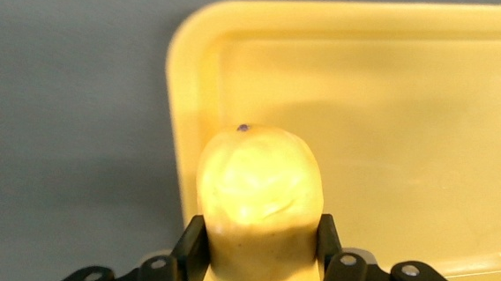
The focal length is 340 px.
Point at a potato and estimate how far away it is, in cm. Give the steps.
Location: (259, 208)
Opposite edges: (203, 217), (318, 220)
Span in pixels = sqrt((318 - 203)^2 + (220 - 217)^2) = 115 px
True span ≈ 4.9 cm
Depth = focal length * true span / span in pixels = 340 * 4.9 / 115 = 14.5 cm
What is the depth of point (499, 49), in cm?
22.3
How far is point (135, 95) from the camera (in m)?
0.206
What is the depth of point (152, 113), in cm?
21.2
